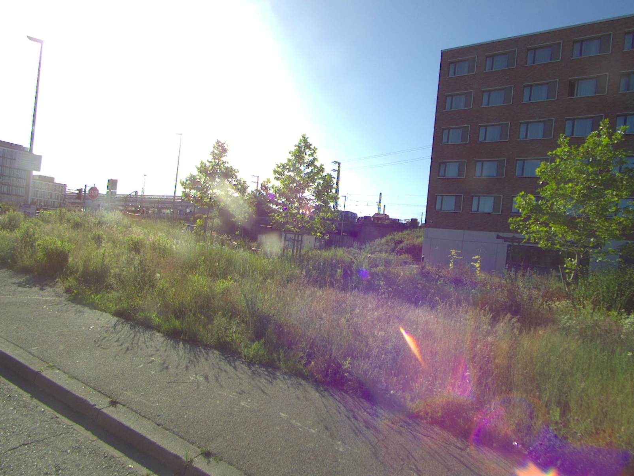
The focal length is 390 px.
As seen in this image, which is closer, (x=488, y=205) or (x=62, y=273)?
(x=62, y=273)

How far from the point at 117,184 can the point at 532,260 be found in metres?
42.0

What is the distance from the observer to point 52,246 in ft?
29.1

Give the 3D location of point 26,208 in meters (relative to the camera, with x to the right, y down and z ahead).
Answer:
(-13.58, -1.31, 18.37)

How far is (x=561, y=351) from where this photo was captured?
4.65 metres

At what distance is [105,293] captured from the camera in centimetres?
668

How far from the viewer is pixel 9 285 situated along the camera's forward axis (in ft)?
22.9

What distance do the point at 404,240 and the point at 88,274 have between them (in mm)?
43907

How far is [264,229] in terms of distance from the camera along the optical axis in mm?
71120

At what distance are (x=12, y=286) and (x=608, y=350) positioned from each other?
9.45m

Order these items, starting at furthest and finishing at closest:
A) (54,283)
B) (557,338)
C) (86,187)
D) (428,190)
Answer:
(428,190), (86,187), (54,283), (557,338)

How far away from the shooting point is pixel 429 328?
5975mm

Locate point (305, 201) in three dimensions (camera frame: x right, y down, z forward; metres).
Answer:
(-0.48, -1.47, 16.43)

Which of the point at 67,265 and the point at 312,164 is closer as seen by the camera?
the point at 67,265

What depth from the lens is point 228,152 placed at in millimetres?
24858

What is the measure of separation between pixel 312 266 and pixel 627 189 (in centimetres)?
849

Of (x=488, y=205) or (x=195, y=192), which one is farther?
(x=488, y=205)

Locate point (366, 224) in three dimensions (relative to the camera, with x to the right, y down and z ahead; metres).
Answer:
(7.33, -1.93, 57.81)

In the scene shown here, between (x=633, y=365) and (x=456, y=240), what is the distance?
31567 millimetres

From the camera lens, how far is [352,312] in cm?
714

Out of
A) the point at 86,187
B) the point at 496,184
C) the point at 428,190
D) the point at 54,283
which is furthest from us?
the point at 428,190

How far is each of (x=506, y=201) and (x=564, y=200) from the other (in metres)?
24.2

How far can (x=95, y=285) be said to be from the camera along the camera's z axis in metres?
7.25
